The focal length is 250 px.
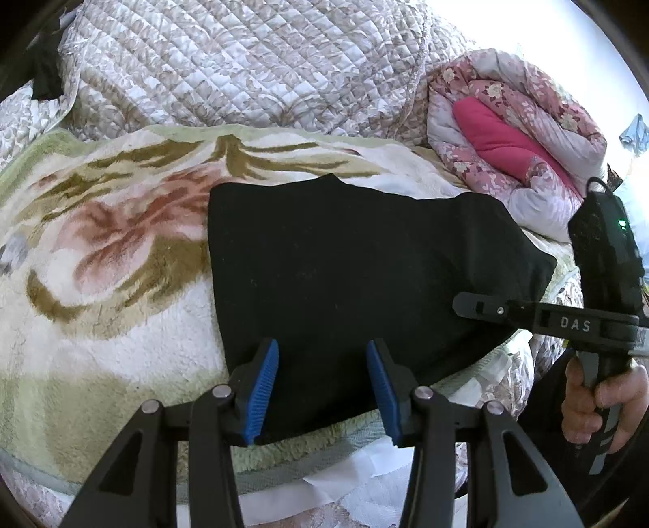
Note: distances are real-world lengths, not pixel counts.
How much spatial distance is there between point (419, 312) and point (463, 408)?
0.096m

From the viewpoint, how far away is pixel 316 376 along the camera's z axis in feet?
0.396

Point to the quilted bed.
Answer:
(243,61)

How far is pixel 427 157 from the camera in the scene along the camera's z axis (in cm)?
51.0

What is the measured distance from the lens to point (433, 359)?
0.144m

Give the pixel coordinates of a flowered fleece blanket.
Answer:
(102, 260)

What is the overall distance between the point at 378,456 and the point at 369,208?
0.210 meters

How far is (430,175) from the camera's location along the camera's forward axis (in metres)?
0.380

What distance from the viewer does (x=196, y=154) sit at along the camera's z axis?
0.288 meters

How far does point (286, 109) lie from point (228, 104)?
0.386 feet

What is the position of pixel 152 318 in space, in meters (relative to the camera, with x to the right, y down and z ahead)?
(-0.099, 0.023, 0.121)

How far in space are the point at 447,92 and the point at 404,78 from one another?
115 millimetres

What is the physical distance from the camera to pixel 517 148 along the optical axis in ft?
1.142

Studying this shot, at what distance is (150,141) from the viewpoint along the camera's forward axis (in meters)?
0.262

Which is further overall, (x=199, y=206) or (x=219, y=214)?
(x=199, y=206)

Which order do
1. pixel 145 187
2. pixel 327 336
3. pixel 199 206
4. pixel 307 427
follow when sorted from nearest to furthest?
1. pixel 307 427
2. pixel 327 336
3. pixel 199 206
4. pixel 145 187

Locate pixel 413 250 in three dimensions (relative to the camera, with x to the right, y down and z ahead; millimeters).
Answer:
(79, -24, 203)

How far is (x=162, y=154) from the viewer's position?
10.65 inches
